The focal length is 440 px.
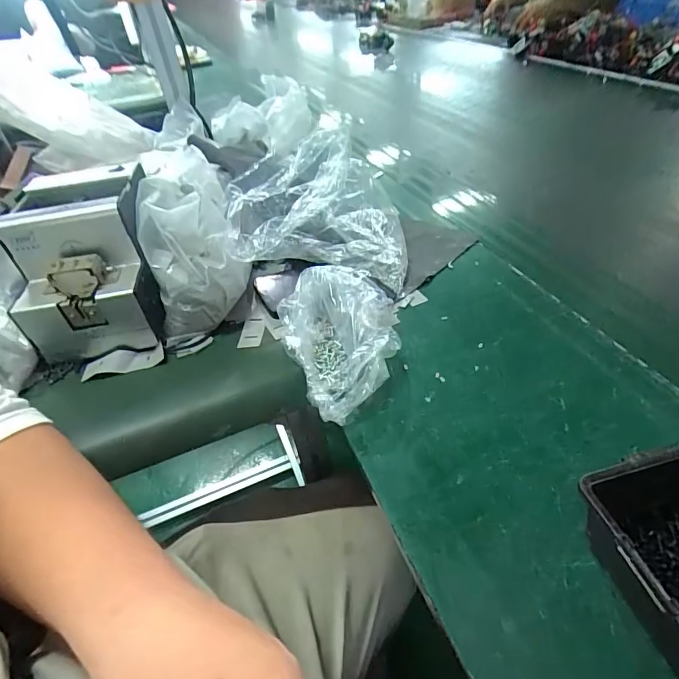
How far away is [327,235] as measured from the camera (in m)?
0.575

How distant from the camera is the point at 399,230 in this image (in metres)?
0.617

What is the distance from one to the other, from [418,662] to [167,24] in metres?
1.221

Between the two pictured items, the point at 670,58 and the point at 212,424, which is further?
the point at 670,58

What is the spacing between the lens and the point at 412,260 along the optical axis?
22.45 inches

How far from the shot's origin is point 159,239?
0.463 meters

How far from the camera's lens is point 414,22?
82.99 inches

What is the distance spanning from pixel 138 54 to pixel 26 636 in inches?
86.89

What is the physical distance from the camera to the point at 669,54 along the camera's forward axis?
108.4cm

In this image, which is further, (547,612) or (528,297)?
(528,297)

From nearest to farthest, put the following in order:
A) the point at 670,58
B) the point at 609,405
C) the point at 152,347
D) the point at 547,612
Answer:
1. the point at 547,612
2. the point at 609,405
3. the point at 152,347
4. the point at 670,58

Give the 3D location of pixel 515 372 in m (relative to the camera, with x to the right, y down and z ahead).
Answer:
(0.170, 0.032, 0.428)

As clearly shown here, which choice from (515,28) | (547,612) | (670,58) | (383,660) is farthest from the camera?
(515,28)

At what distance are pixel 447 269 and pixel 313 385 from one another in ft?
0.821

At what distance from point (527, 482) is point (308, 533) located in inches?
9.51

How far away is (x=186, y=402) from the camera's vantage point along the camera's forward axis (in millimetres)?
447

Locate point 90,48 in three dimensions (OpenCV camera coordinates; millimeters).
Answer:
(-1068, -1247, 1899)

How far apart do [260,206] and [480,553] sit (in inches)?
17.84

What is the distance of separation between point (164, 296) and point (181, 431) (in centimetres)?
14.9

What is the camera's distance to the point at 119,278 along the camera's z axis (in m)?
0.472

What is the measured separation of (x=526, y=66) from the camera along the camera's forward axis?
1.307m

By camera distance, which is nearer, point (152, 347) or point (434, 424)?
point (434, 424)

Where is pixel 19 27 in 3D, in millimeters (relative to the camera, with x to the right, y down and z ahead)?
(-1272, -1240, 1764)
